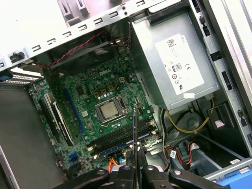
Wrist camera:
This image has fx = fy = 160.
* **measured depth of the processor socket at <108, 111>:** 14.0 inches
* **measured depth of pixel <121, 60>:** 14.1 inches
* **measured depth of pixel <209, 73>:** 8.5 inches
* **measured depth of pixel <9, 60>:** 8.0 inches
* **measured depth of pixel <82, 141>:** 14.3 inches
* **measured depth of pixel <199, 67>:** 8.5 inches
